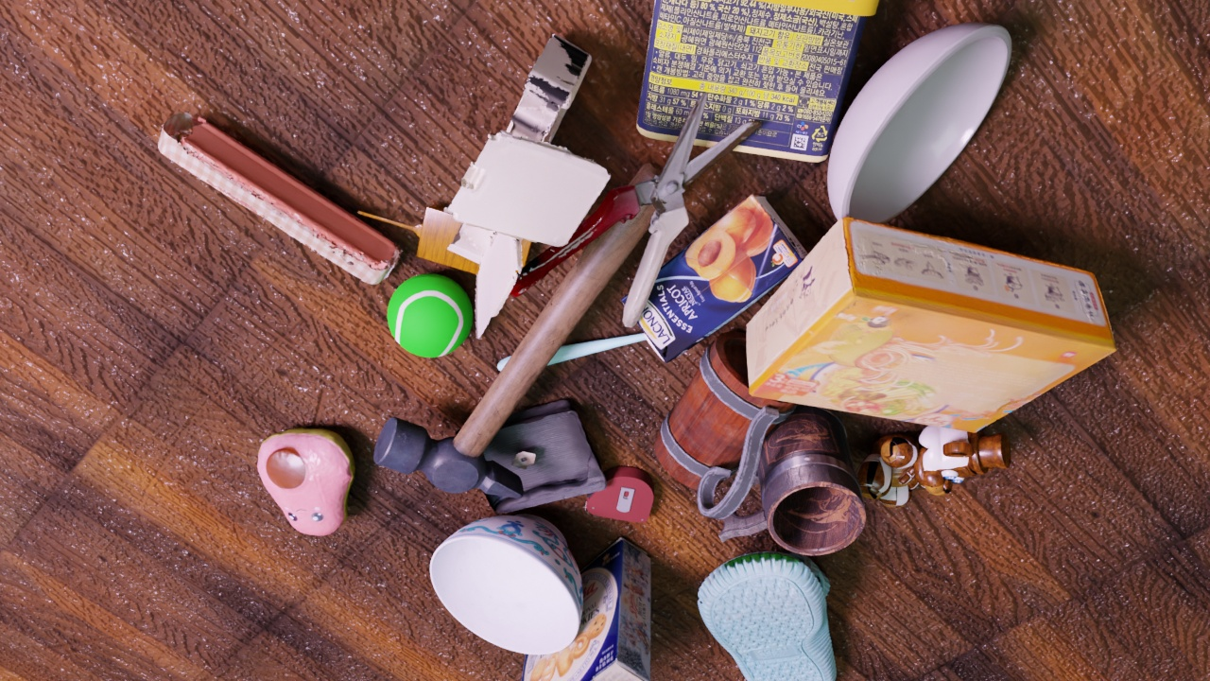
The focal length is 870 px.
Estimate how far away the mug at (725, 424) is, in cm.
68.3
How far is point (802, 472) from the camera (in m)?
0.667
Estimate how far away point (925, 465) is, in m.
0.674
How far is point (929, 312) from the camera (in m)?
0.571
